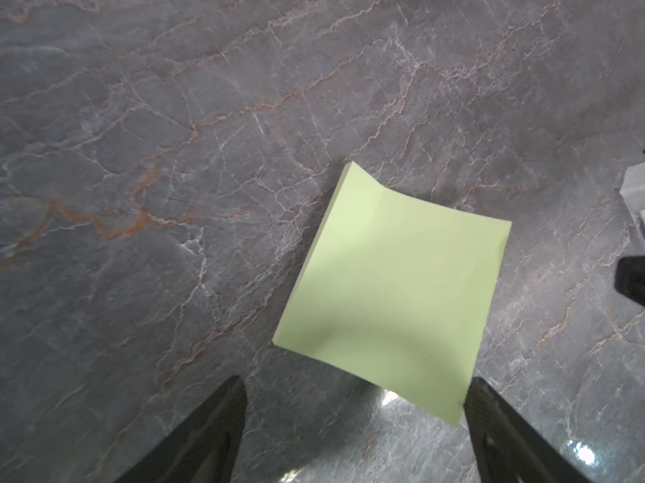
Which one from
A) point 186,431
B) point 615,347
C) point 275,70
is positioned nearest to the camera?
point 186,431

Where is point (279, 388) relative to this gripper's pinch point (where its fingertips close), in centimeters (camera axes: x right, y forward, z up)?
(-2.7, 1.4, -0.5)

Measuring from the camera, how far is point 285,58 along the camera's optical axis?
0.127m

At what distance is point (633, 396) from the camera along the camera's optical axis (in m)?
0.144

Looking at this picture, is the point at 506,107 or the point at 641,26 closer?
the point at 506,107

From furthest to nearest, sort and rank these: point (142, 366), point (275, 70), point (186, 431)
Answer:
point (275, 70) > point (142, 366) > point (186, 431)

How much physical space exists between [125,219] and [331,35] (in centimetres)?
12.0

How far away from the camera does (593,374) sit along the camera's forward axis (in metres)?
0.140

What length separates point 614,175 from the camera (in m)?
0.165

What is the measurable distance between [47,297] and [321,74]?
132 mm

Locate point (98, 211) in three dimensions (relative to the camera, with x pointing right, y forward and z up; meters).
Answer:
(-0.079, 0.106, 0.010)

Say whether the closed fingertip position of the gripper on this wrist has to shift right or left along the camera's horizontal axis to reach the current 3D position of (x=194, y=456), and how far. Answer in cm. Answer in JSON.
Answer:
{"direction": "left", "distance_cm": 4.4}

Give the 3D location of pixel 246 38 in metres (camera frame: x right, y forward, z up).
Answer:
(-0.033, 0.124, 0.085)

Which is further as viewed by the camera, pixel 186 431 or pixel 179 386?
pixel 179 386

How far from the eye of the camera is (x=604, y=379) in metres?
0.141

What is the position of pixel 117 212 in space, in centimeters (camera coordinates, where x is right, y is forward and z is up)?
(-7.3, 10.7, 1.0)

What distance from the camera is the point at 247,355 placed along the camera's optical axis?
0.109 m

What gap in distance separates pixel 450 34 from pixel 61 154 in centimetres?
19.1

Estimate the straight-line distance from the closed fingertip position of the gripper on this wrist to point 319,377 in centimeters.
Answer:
2.1

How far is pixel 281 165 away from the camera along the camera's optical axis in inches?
4.74

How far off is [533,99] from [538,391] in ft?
0.536

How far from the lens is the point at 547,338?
13.7 cm

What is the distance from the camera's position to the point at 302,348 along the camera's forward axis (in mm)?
112

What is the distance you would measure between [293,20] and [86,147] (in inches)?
3.94

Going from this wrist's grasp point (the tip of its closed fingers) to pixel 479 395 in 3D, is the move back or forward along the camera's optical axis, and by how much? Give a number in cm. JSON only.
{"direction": "back", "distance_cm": 2.0}

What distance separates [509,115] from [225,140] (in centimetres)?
16.0

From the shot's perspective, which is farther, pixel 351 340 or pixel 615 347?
pixel 615 347
